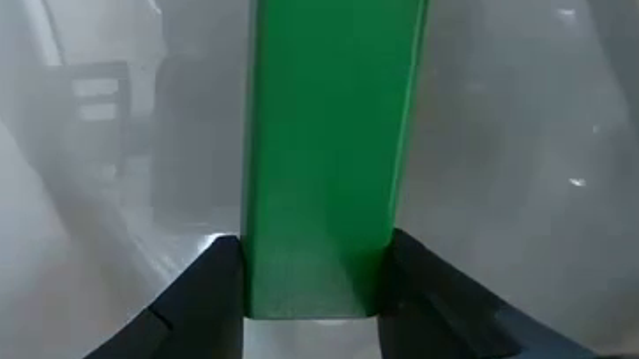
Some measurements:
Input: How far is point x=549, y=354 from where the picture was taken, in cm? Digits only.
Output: 6.6
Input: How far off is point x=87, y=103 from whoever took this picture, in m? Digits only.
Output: 0.123
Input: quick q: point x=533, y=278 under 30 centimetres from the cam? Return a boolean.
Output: True
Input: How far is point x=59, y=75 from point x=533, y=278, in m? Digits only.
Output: 0.120
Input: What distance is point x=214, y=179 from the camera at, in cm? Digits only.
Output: 13.1
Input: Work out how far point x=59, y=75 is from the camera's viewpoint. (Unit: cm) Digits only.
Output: 12.0
